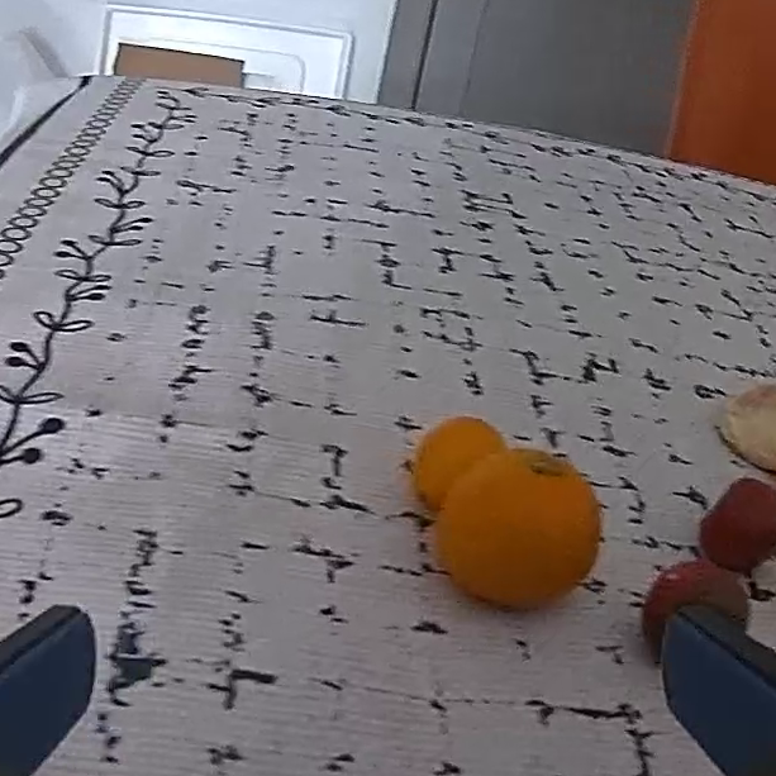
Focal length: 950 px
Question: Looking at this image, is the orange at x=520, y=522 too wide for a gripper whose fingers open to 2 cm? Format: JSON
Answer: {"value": true}

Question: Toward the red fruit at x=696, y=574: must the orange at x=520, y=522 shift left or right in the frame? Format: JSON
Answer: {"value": "right"}

